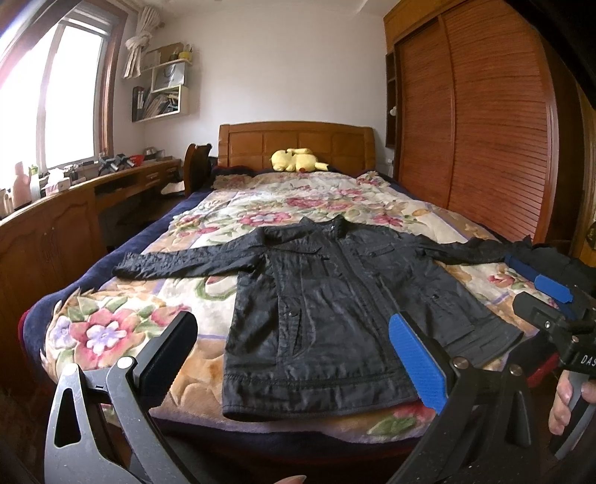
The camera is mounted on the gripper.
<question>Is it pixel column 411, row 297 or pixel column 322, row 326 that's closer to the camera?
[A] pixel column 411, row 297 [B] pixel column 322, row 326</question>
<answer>[B]</answer>
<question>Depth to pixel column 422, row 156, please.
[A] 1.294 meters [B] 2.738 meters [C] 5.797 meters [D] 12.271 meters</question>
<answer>[A]</answer>
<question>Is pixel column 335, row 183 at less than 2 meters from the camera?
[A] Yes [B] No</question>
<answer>[A]</answer>
